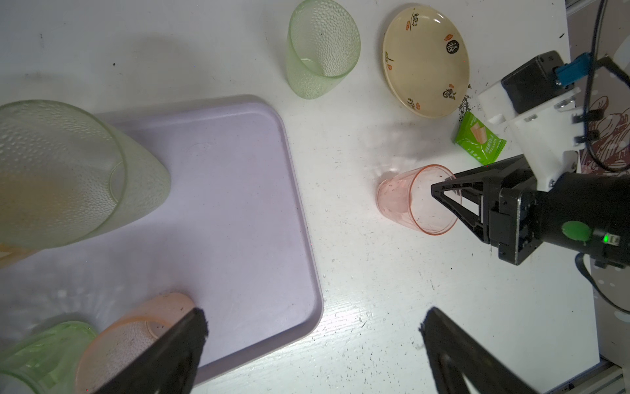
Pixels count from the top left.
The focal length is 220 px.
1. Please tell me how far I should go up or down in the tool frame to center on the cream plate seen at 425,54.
11.2cm up.
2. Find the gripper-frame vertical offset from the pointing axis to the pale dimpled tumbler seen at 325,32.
12.6cm up.
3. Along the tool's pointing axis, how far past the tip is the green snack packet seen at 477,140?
27.4cm.
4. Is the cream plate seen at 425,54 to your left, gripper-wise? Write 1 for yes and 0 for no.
0
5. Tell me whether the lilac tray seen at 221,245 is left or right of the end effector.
Left.
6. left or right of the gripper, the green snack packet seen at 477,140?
Right.
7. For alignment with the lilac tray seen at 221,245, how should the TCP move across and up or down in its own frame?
10.3cm left, 7.7cm down.
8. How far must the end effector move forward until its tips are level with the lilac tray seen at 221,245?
14.1cm.
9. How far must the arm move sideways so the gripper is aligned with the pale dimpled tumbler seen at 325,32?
1.6cm right.
